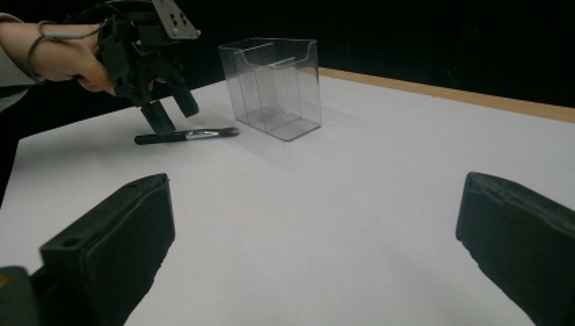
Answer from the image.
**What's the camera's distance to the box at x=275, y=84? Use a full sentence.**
The camera sees the box at x=275, y=84 at a depth of 12.3 inches.

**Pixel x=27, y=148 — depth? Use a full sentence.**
Seen from the camera, pixel x=27, y=148 lies at a depth of 16.7 inches.

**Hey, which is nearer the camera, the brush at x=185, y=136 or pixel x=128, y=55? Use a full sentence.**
From the camera's viewpoint, the closer of the brush at x=185, y=136 and pixel x=128, y=55 is pixel x=128, y=55.

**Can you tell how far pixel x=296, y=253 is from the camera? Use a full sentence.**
The estimated depth of pixel x=296, y=253 from the camera is 7.8 inches.

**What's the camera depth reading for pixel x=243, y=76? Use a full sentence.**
In camera coordinates, pixel x=243, y=76 has a depth of 14.0 inches.

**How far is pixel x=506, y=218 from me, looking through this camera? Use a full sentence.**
In camera coordinates, pixel x=506, y=218 has a depth of 2.8 inches.

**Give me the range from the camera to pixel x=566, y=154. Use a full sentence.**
Pixel x=566, y=154 appears at a camera distance of 10.1 inches.

